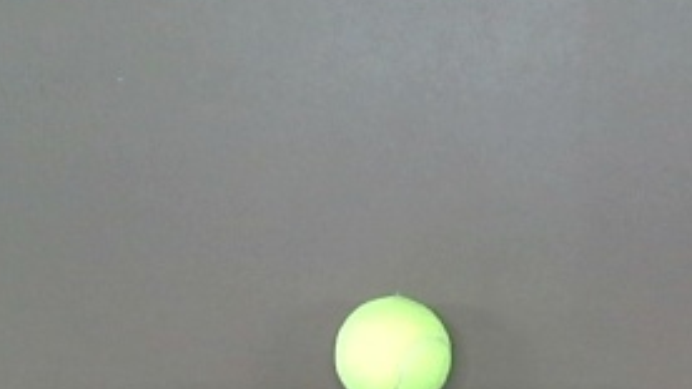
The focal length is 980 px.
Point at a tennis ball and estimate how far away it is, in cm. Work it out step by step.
Pixel: (392, 350)
Edge pixels: (334, 355), (450, 355)
Span in pixels = 450 - 334 = 116 px
Actual span ~ 6.4 cm
Depth = focal length * actual span / span in pixels = 980 * 6.4 / 116 = 54.1 cm
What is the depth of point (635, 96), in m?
0.56
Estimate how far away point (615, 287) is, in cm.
57.7
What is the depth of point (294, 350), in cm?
58.6
